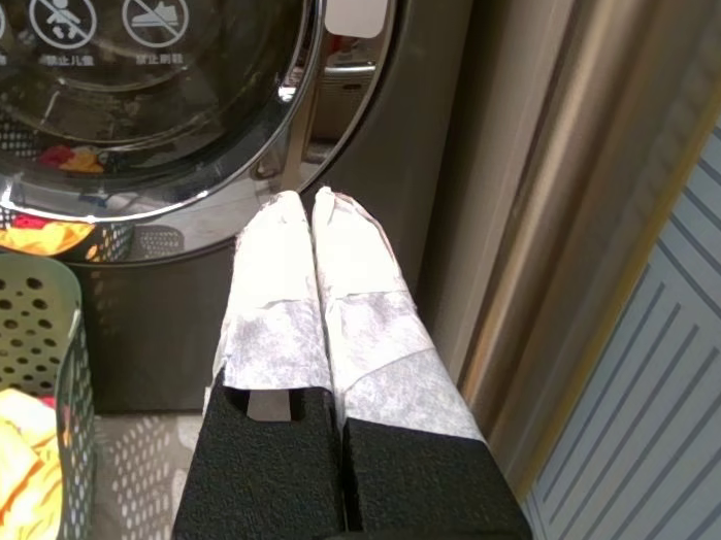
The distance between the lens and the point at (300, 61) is 523 millimeters.
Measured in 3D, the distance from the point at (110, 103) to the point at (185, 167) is 88 millimeters.
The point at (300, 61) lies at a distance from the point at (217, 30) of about 71 millimeters.
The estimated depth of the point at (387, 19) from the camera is 506 millimeters.
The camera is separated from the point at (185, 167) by 582 millimeters.
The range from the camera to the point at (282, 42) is 514 millimeters.
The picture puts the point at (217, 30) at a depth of 501 millimeters.
